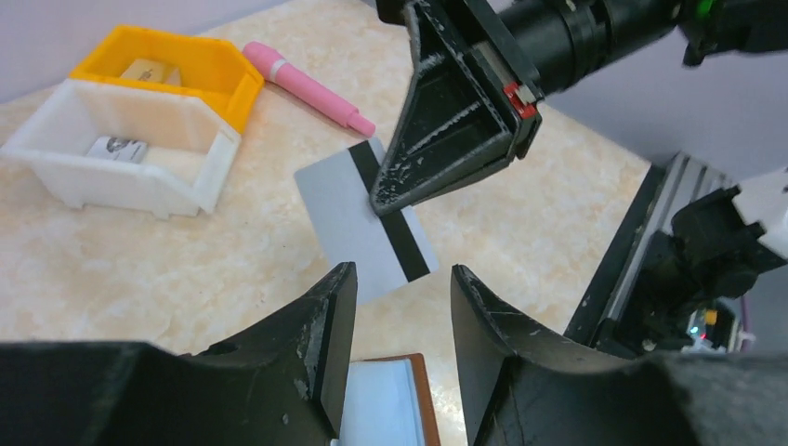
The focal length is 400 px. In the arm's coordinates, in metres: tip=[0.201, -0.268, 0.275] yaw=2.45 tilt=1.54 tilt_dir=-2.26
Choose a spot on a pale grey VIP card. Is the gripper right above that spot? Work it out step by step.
Pale grey VIP card: at (384, 243)
Going straight down, the gripper lands at: (358, 426)
Error right in the picture ≈ -0.002 m
Error up in the picture ≈ 0.048 m
Picture right, in the arm's axes = (cos(yaw), sin(yaw)) = (cos(2.45), sin(2.45)) = (-0.770, 0.638)
Picture up, in the arm's axes = (-sin(yaw), cos(yaw)) = (-0.638, -0.770)
Move = error right × picture right + error up × picture up = -0.002 × (-0.770, 0.638) + 0.048 × (-0.638, -0.770) = (-0.029, -0.038) m
Target = tip + move = (0.201, -0.268) + (-0.029, -0.038) = (0.172, -0.306) m
Distance to move = √((-0.029)² + (-0.038)²) = 0.048 m
Lined up (within 0.02 m)? 0.048 ≥ 0.02, so no
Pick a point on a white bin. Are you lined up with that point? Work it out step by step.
White bin: at (171, 185)
Going straight down, the gripper lands at: (358, 426)
Error right in the picture ≈ -0.201 m
Error up in the picture ≈ 0.194 m
Picture right, in the arm's axes = (cos(yaw), sin(yaw)) = (cos(2.45), sin(2.45)) = (-0.770, 0.638)
Picture up, in the arm's axes = (-sin(yaw), cos(yaw)) = (-0.638, -0.770)
Move = error right × picture right + error up × picture up = -0.201 × (-0.770, 0.638) + 0.194 × (-0.638, -0.770) = (0.031, -0.278) m
Target = tip + move = (0.201, -0.268) + (0.031, -0.278) = (0.232, -0.546) m
Distance to move = √(0.031² + (-0.278)²) = 0.280 m
Lined up (within 0.02 m)? 0.280 ≥ 0.02, so no
